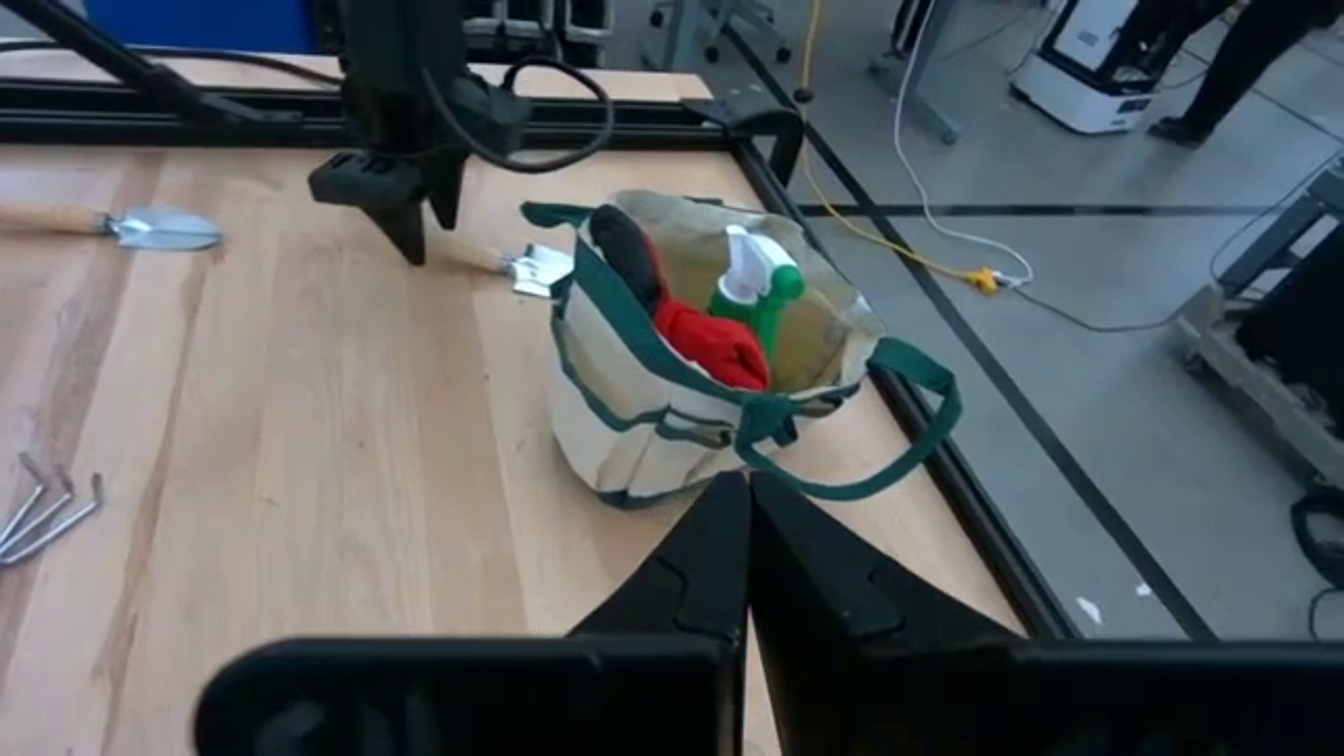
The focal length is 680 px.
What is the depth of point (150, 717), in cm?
31.2
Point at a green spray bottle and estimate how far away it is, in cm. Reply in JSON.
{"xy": [763, 284], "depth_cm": 37.1}
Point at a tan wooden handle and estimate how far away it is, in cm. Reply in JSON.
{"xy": [64, 219], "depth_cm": 49.6}
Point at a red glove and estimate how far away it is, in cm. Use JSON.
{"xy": [717, 343], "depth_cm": 34.0}
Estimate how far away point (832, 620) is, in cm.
6.0
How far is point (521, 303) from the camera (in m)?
0.54
